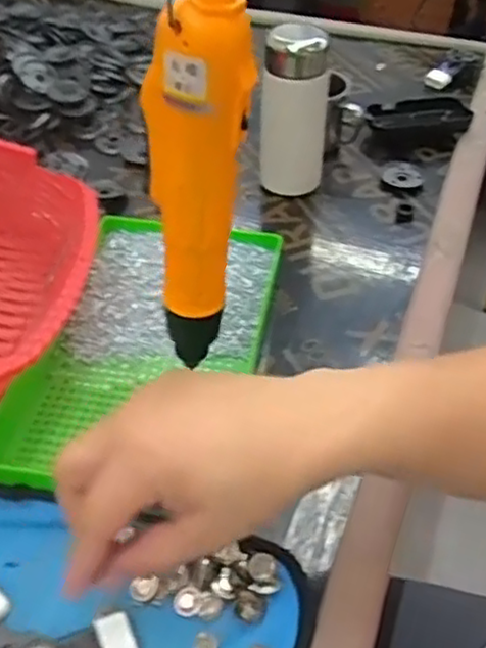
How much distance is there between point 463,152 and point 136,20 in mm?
517

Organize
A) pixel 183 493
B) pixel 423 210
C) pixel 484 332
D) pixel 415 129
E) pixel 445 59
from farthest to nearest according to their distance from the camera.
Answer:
pixel 484 332
pixel 445 59
pixel 415 129
pixel 423 210
pixel 183 493

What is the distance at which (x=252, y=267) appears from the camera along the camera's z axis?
54.7 cm

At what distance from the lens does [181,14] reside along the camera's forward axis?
255 millimetres

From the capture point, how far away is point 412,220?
0.635m

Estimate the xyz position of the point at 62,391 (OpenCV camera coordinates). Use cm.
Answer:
(-12.0, 4.5, 47.3)

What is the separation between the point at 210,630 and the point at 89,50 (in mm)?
676

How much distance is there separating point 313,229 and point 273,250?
0.084m

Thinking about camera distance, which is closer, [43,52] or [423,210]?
[423,210]

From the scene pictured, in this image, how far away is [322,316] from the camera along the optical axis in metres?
0.551

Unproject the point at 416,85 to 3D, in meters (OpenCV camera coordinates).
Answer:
(0.213, -0.294, 0.857)

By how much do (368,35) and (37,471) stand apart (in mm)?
805

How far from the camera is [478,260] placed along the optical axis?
1695 millimetres

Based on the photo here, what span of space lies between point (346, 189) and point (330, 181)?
0.065 ft

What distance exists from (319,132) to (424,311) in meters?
0.199

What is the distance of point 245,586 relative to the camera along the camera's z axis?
0.383m

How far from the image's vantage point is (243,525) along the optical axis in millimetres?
286

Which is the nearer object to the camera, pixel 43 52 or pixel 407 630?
pixel 407 630

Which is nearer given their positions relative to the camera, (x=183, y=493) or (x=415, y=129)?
(x=183, y=493)

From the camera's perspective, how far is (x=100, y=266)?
54.6 cm

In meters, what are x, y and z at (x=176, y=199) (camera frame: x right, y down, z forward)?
(-0.030, -0.056, 0.317)

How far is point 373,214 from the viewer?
649mm

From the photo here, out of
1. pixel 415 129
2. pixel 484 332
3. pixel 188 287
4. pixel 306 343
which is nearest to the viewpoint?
pixel 188 287
